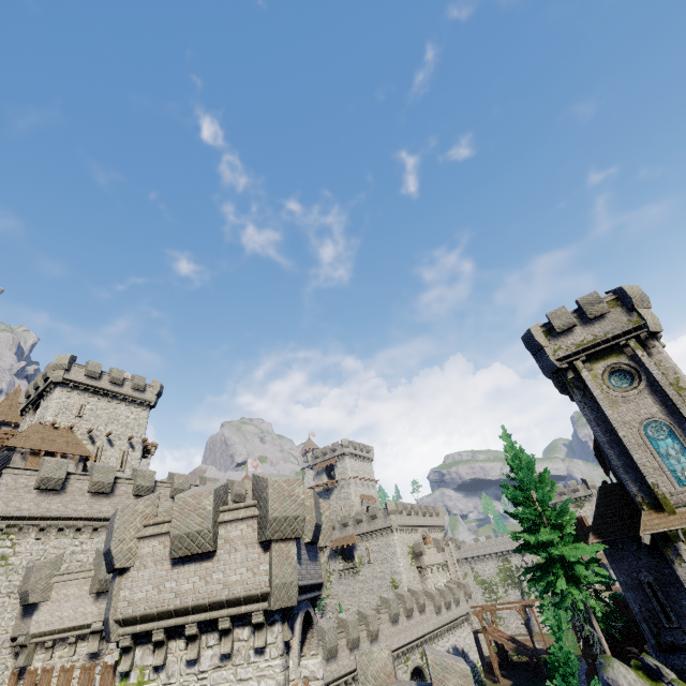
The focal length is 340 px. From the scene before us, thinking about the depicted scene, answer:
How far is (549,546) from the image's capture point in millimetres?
20578

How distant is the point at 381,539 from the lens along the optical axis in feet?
183

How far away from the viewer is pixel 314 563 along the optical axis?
13797 mm

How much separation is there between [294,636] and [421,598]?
114 feet

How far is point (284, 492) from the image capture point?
11500 mm

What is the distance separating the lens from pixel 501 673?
4841 cm

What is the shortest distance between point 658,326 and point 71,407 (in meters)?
52.3

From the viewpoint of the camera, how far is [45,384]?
37.9 metres

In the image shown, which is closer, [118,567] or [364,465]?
[118,567]

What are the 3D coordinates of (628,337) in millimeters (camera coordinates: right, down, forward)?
(19285, -398, 23156)

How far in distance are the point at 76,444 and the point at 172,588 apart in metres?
31.6

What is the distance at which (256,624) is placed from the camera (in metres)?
9.93

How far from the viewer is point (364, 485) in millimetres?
73000

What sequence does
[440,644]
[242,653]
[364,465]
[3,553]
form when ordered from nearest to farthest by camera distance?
[242,653] → [3,553] → [440,644] → [364,465]

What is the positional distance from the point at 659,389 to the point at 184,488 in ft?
116

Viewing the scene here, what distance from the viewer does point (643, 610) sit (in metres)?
20.5

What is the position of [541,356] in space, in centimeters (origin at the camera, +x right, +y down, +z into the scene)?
(1514, 102, 2612)

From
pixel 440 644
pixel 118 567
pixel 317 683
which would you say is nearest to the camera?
pixel 118 567

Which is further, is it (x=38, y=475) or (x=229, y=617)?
(x=38, y=475)

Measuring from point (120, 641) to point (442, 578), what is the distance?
186 ft

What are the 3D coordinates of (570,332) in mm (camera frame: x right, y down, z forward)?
(16830, -752, 25344)

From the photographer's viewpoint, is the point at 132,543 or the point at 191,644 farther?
the point at 132,543

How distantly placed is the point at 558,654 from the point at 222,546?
12.5 metres
